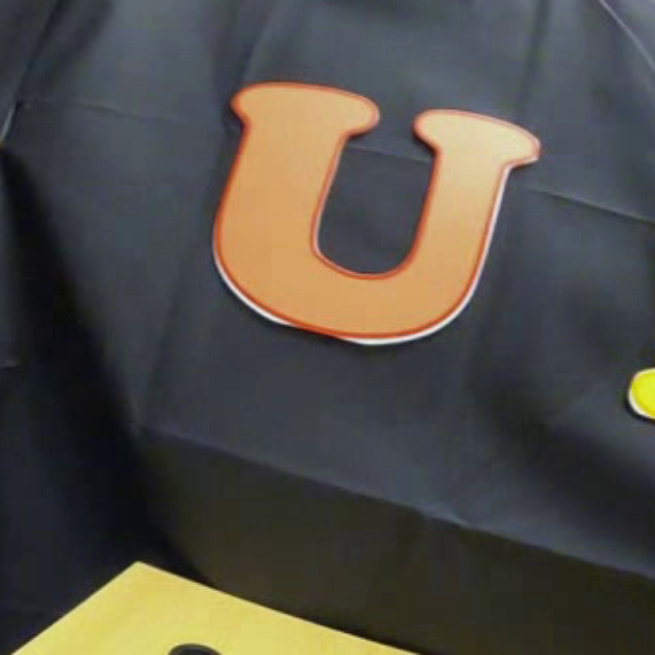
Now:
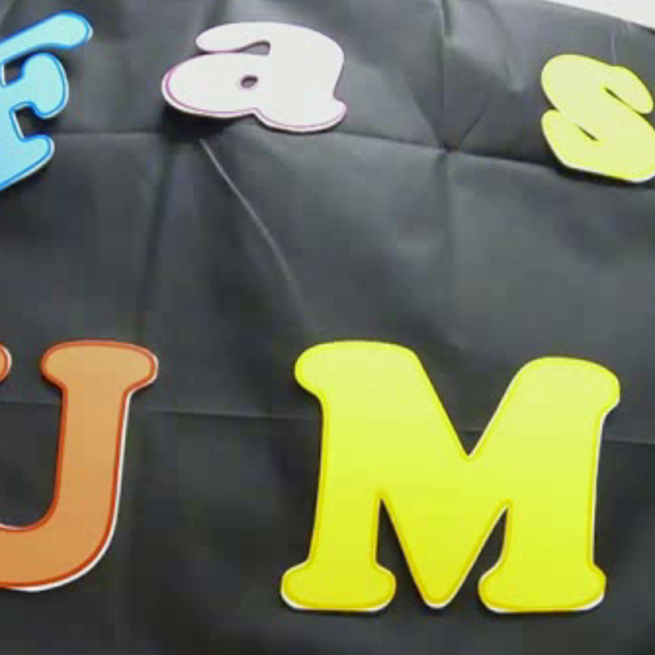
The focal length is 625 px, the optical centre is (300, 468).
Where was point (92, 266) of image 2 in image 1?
[480, 49]
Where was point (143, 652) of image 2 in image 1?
[469, 430]
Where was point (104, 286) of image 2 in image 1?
[482, 72]
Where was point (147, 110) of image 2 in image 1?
out of view
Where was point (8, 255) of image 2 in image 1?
[374, 29]
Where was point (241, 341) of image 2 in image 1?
[624, 147]
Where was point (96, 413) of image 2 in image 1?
[471, 178]
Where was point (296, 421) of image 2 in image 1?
out of view
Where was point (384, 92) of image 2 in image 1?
out of view
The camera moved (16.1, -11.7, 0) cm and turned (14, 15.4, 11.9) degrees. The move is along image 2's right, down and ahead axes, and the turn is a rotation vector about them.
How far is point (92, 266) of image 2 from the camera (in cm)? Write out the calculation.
In image 1: (480, 49)
Lens distortion: too large to triangulate
Depth ≈ 59.4 cm
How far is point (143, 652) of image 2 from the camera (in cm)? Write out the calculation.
In image 1: (469, 430)
Lens distortion: too large to triangulate
Depth ≈ 57.3 cm
